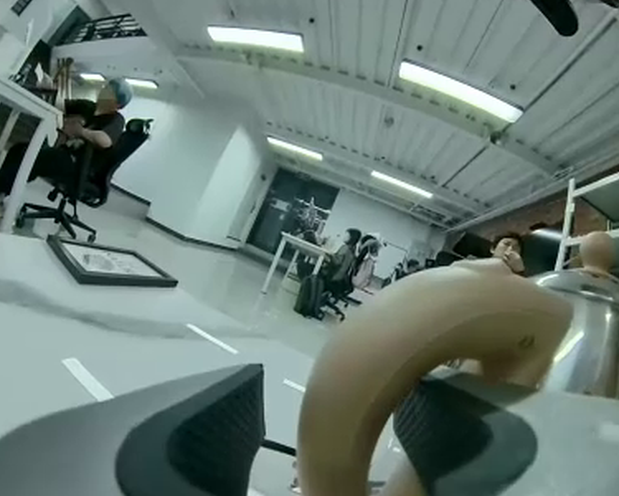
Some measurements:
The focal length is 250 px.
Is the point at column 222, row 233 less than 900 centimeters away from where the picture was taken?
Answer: Yes.
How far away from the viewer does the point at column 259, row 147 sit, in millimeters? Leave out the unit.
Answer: 4972
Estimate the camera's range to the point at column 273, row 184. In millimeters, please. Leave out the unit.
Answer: 4983
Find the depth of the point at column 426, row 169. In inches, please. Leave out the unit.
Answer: 158.3
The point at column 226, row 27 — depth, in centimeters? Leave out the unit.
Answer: 204.4
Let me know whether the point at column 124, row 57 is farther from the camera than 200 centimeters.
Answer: Yes.
